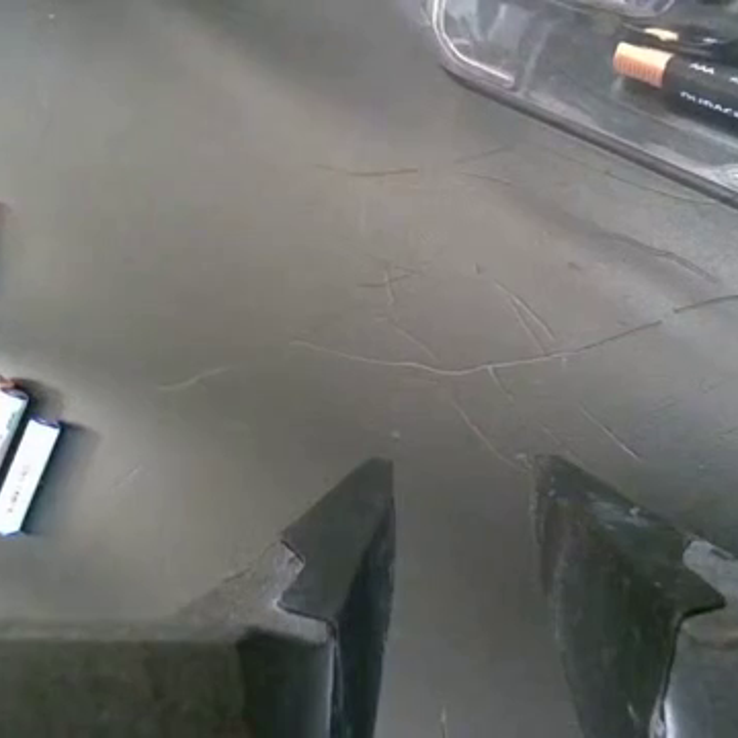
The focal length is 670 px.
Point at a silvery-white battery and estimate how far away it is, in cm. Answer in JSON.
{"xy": [29, 462], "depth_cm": 23.5}
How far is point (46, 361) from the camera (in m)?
0.252
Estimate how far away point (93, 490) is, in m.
0.229
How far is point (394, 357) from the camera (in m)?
0.183
